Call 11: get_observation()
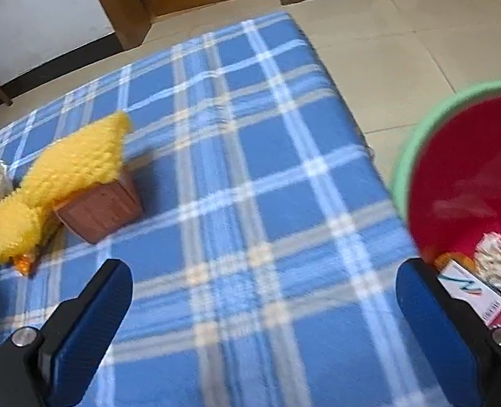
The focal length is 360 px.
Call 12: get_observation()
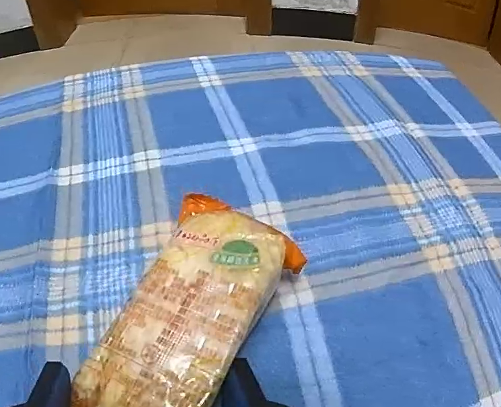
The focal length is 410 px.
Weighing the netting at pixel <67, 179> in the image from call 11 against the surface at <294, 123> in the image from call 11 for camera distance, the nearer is the netting at pixel <67, 179> in the image from call 11.
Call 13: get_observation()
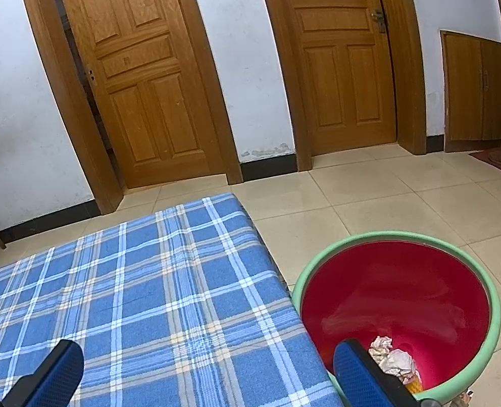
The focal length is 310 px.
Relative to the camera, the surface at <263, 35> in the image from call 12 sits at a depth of 62.5 inches.
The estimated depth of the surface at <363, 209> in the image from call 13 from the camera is 58.0 inches.
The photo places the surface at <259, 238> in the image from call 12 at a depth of 5.5 inches.
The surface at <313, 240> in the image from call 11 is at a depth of 7.6 inches.
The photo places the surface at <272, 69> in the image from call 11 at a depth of 11.8 inches.
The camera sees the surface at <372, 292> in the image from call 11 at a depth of 6.6 inches.
